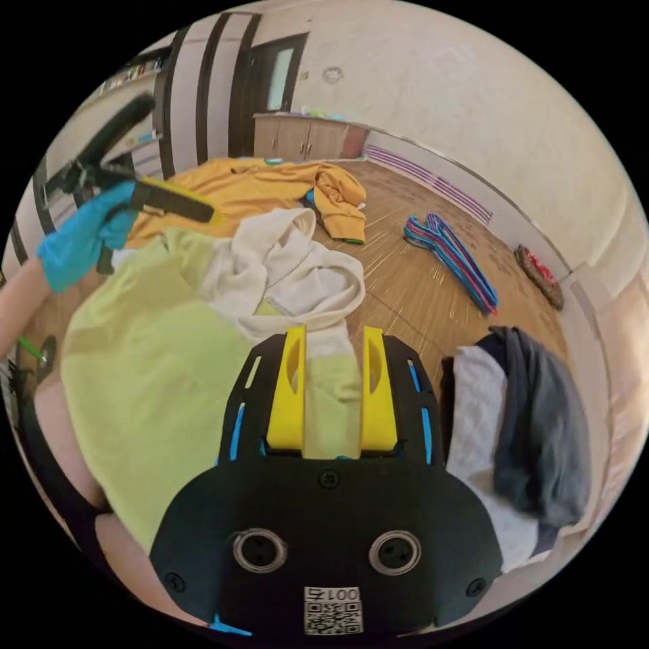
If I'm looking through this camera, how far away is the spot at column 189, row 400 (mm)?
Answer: 152 mm.
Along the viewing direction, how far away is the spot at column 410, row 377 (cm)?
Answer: Around 8.1 cm.
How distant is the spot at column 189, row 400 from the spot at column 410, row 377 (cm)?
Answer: Roughly 19.5 cm.
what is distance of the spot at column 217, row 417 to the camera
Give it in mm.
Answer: Somewhere near 151 mm.
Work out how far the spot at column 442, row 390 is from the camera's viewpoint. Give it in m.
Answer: That's 0.290 m.
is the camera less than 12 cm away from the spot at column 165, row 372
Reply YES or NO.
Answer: NO
